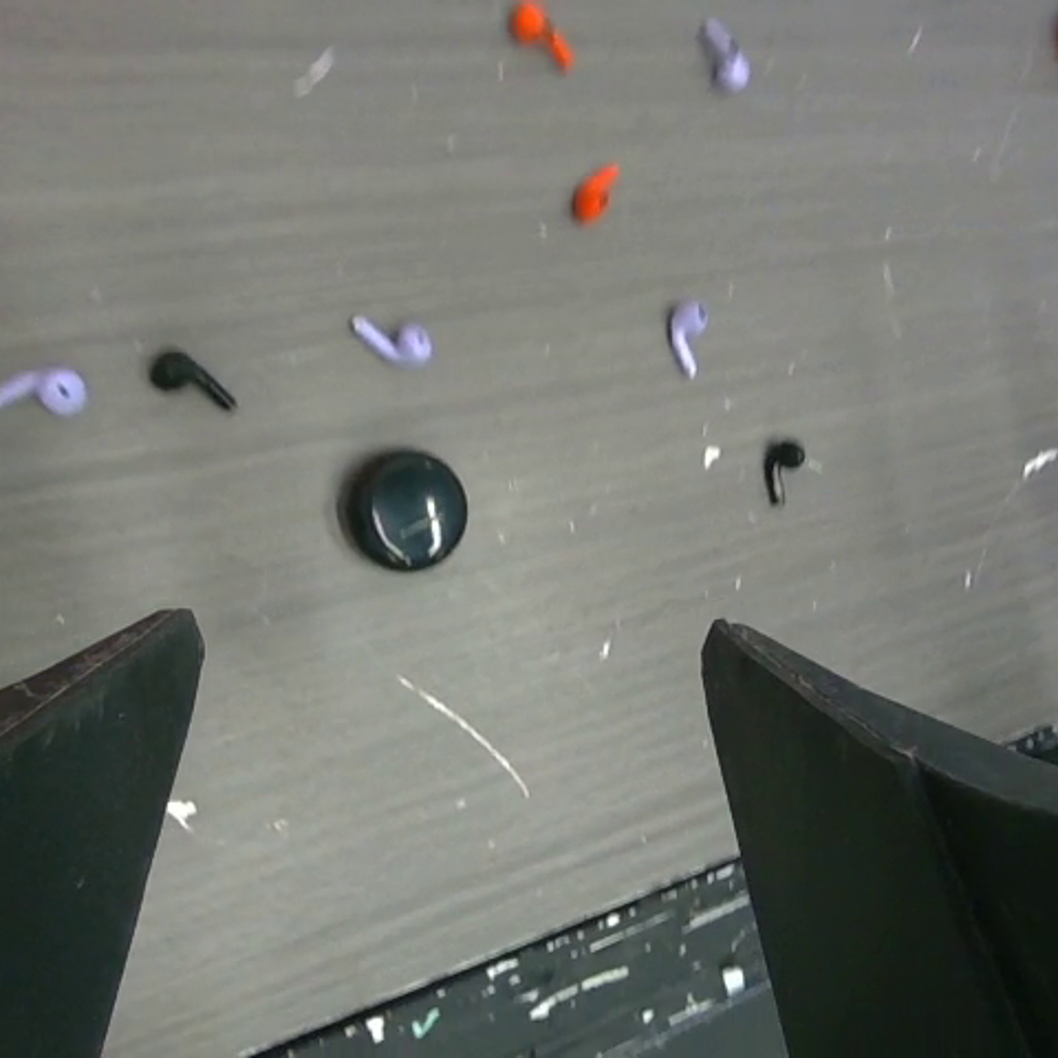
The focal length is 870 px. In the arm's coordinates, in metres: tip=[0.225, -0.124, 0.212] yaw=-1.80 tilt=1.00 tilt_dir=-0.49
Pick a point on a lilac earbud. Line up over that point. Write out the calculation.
Lilac earbud: pixel (688, 320)
Spot straight below the gripper: (259, 608)
Error right in the image ≈ 0.188 m
Error up in the image ≈ 0.131 m
Image right, in the arm's axes = (cos(yaw), sin(yaw)) = (cos(-1.80), sin(-1.80)) = (-0.227, -0.974)
Image up, in the arm's axes = (-sin(yaw), cos(yaw)) = (0.974, -0.227)
Move = error right · image right + error up · image up = 0.188 · (-0.227, -0.974) + 0.131 · (0.974, -0.227) = (0.085, -0.213) m
Target = tip + move = (0.225, -0.124) + (0.085, -0.213) = (0.310, -0.337) m
Length of the move = √(0.085² + (-0.213)²) = 0.229 m
Lined up already (within 0.02 m)? 0.229 ≥ 0.02, so no
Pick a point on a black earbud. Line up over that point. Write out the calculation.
Black earbud: pixel (175, 369)
Spot straight below the gripper: (259, 608)
Error right in the image ≈ -0.034 m
Error up in the image ≈ 0.087 m
Image right, in the arm's axes = (cos(yaw), sin(yaw)) = (cos(-1.80), sin(-1.80)) = (-0.227, -0.974)
Image up, in the arm's axes = (-sin(yaw), cos(yaw)) = (0.974, -0.227)
Move = error right · image right + error up · image up = -0.034 · (-0.227, -0.974) + 0.087 · (0.974, -0.227) = (0.092, 0.013) m
Target = tip + move = (0.225, -0.124) + (0.092, 0.013) = (0.317, -0.111) m
Length of the move = √(0.092² + 0.013²) = 0.093 m
Lined up already (within 0.02 m)? 0.093 ≥ 0.02, so no
